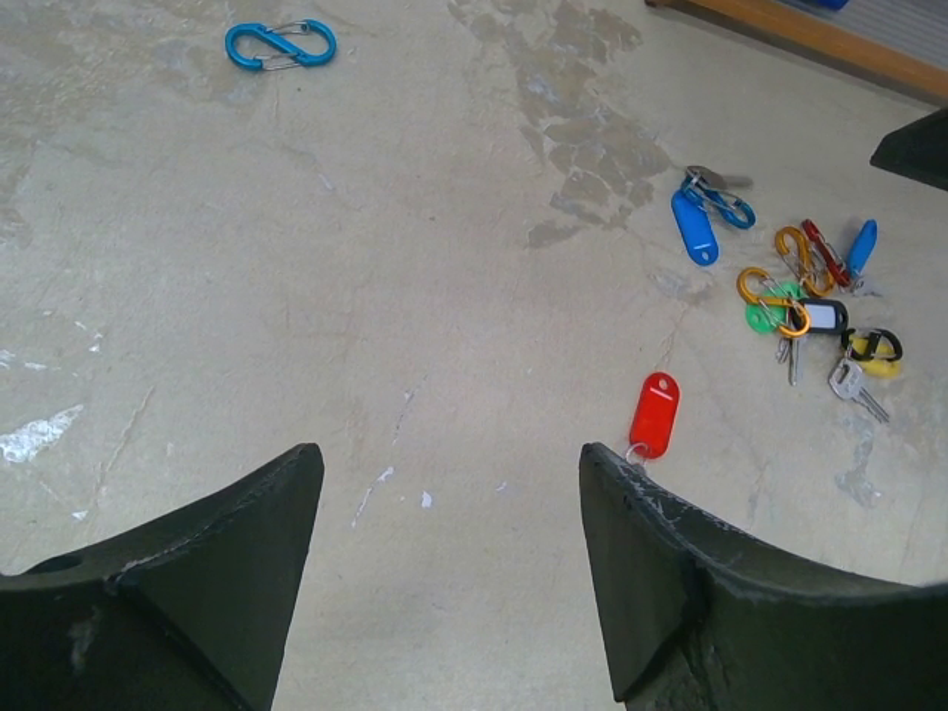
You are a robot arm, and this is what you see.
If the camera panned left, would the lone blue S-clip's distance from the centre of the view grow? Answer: no
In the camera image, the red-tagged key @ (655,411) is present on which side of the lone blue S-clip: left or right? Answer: right
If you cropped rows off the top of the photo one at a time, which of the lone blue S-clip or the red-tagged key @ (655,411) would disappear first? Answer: the lone blue S-clip
